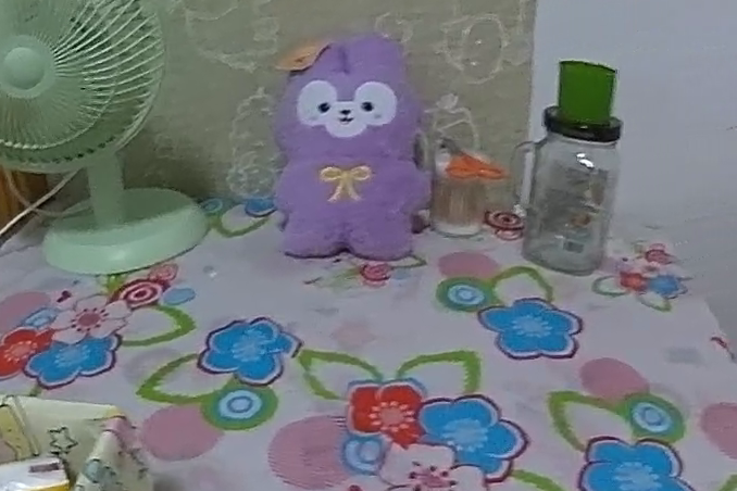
Query: For a two-finger grasp, how wide is the purple plush toy?
Result: 123 mm.
